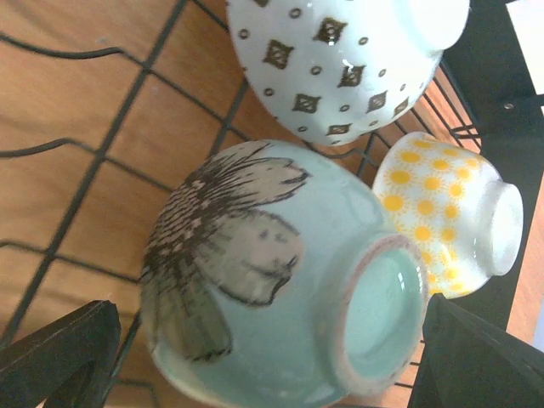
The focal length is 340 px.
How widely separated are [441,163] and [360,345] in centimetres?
13.1

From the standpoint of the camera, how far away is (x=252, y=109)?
172 mm

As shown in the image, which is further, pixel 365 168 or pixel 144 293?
pixel 365 168

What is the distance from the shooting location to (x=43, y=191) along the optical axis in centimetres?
12.2

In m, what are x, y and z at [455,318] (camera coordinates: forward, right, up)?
(0.079, 0.044, -0.028)

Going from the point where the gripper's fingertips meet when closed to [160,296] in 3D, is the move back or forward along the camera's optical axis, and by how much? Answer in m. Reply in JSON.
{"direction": "forward", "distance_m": 0.018}

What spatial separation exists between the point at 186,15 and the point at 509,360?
0.165 meters

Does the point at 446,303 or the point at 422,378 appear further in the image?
the point at 422,378

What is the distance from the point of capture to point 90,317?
81mm

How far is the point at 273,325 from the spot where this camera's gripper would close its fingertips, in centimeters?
0.5

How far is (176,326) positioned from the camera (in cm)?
11.0

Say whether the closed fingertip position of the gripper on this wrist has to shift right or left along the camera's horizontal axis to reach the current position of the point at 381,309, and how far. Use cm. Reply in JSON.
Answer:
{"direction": "right", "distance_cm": 3.7}

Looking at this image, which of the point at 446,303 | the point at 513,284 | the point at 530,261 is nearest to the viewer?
the point at 446,303

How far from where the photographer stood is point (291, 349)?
3.92 inches

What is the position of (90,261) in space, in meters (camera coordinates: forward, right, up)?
(0.134, -0.072, -0.024)

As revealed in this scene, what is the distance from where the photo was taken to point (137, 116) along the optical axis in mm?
140

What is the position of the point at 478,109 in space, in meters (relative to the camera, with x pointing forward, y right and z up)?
(0.267, 0.168, 0.074)

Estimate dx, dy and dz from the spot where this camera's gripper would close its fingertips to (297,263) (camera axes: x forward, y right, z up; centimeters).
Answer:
(0.5, 0.8, 1.5)

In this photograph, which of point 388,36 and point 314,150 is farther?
point 314,150

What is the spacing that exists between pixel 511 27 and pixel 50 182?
0.253 meters

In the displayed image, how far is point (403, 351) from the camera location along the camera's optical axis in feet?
0.388

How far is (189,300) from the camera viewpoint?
4.19 inches

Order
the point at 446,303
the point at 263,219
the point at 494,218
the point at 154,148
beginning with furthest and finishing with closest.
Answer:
1. the point at 494,218
2. the point at 154,148
3. the point at 263,219
4. the point at 446,303

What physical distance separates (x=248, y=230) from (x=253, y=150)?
4.1cm

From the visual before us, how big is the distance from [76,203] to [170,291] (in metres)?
0.043

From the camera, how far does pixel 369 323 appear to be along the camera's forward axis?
110 mm
